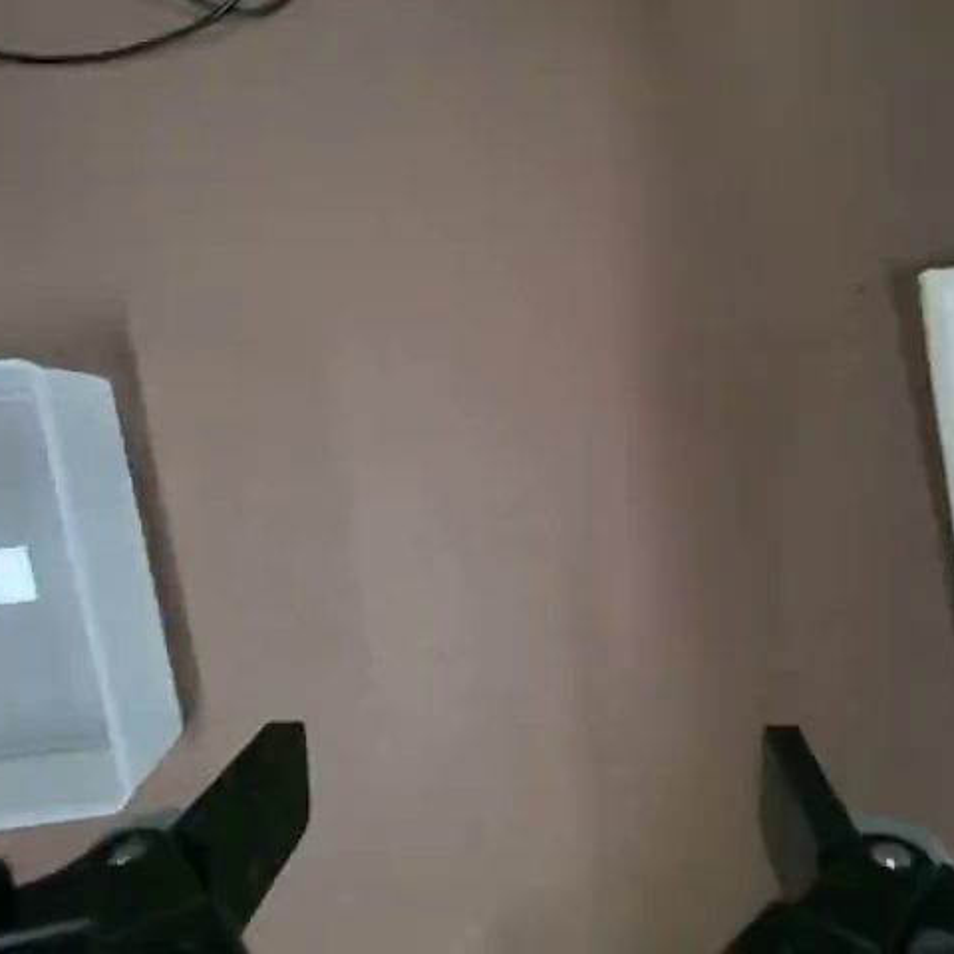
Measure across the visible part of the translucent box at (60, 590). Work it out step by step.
Real size ≈ 31.4 cm
Edges: (60, 372), (60, 819)
Size in pixels = 819 - 372 = 447 px
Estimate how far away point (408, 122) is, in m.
0.59
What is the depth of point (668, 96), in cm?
58.9
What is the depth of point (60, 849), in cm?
64.3
